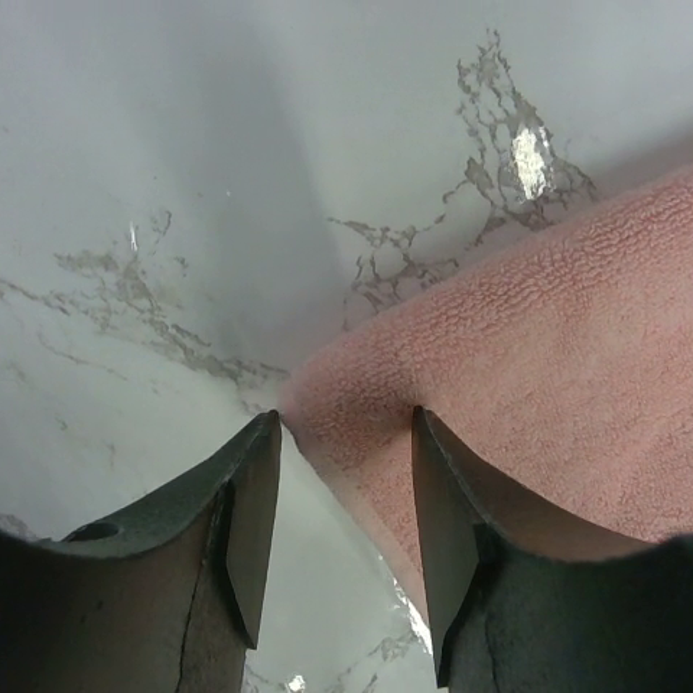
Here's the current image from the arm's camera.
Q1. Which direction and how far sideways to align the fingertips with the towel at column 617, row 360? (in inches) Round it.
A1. right 3 in

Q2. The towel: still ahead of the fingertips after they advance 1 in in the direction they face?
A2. nope

